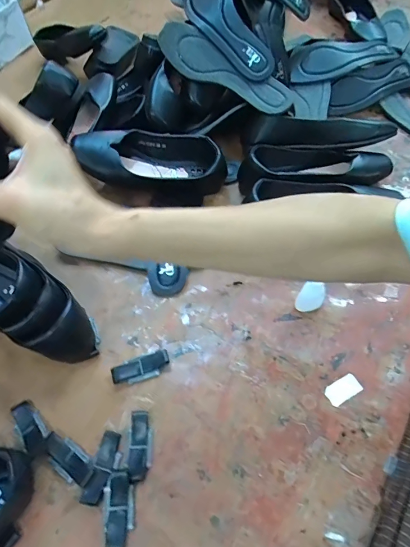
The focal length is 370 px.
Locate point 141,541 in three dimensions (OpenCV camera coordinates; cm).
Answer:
(-6.0, 25.2, 34.9)

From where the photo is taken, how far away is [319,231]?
27.4 cm

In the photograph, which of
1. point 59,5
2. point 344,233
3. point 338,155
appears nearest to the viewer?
point 344,233

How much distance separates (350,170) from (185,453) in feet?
1.446

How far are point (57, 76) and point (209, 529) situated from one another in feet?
2.081

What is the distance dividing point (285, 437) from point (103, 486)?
0.624 feet

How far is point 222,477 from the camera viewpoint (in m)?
0.376

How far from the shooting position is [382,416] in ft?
1.302

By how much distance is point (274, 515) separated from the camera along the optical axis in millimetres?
357

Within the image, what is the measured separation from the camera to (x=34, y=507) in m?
0.369

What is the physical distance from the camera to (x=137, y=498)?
364 millimetres

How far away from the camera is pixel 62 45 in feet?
2.344

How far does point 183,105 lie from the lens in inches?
24.13

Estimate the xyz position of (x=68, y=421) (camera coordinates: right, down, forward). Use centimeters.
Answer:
(-15.0, 16.3, 40.9)

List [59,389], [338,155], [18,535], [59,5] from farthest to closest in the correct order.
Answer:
[59,5], [338,155], [59,389], [18,535]

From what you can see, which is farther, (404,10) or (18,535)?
(404,10)

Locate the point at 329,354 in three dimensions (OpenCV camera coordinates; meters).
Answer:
(0.147, 0.095, 0.438)

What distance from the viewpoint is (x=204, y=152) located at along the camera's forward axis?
22.35 inches

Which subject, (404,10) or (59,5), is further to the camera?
(59,5)

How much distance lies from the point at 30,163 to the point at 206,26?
0.468 m

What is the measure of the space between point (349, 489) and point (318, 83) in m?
0.621

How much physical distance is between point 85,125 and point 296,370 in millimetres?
527

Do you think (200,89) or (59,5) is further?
(59,5)
